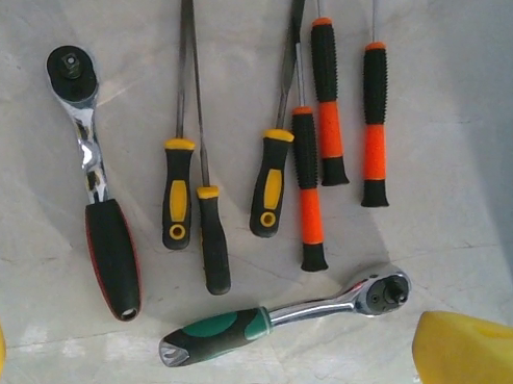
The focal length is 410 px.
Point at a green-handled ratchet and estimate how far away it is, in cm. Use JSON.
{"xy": [295, 309], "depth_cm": 24.5}
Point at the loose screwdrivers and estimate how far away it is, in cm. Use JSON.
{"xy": [326, 106], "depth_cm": 23.2}
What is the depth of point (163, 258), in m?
0.24
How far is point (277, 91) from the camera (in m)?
0.24
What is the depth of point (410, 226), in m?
0.26
